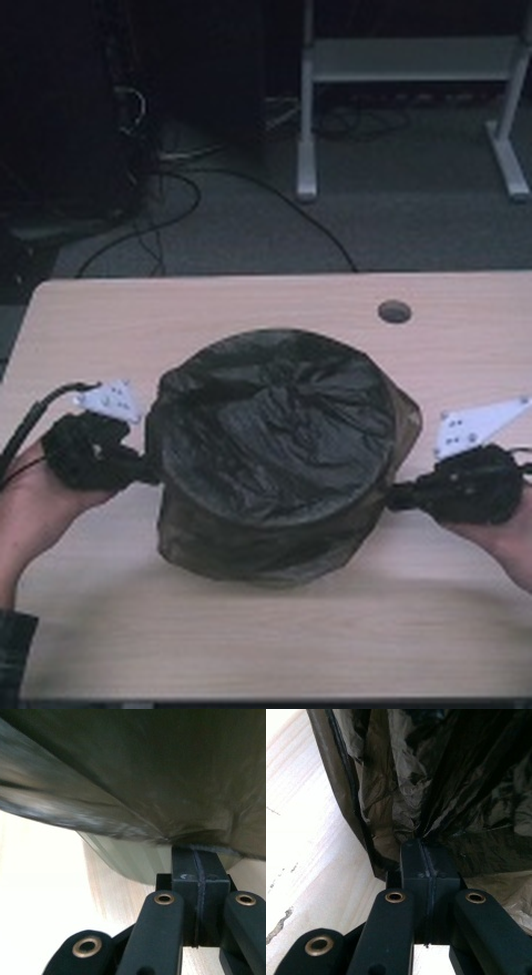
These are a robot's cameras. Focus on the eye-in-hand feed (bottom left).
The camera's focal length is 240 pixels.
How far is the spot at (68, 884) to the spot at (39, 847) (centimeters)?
I get 5.5 cm.
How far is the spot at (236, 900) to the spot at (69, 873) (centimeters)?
I get 17.2 cm.
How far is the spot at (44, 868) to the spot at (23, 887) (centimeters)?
I get 2.3 cm.
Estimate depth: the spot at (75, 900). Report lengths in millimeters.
Around 200 mm.
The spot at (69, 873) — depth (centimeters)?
Looks like 21.6 cm.
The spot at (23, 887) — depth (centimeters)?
Around 21.8 cm.
